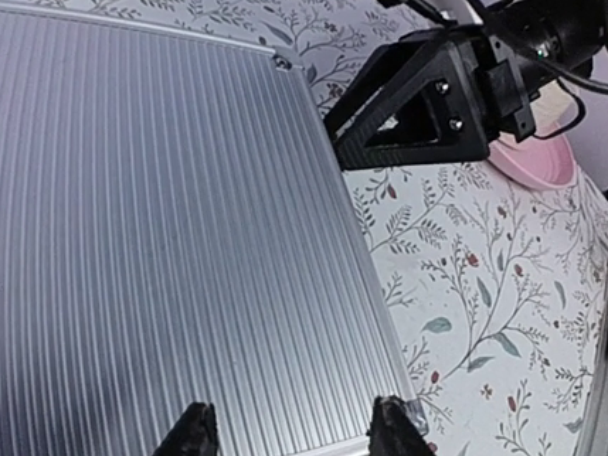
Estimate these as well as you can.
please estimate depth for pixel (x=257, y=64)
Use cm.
The distance between the lens and pixel (x=257, y=64) is 23.0 cm.
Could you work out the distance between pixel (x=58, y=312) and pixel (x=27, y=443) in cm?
Straight-line distance, pixel (x=58, y=312) to pixel (x=27, y=443): 4.0 cm.
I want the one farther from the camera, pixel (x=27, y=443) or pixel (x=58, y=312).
Of pixel (x=27, y=443) and pixel (x=58, y=312), the one with the larger depth is pixel (x=58, y=312).
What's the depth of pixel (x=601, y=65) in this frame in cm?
The distance from the camera to pixel (x=601, y=65) comes out to 50.3 cm.
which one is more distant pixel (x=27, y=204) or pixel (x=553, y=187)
Of pixel (x=27, y=204) and pixel (x=553, y=187), the one with the larger depth is pixel (x=553, y=187).
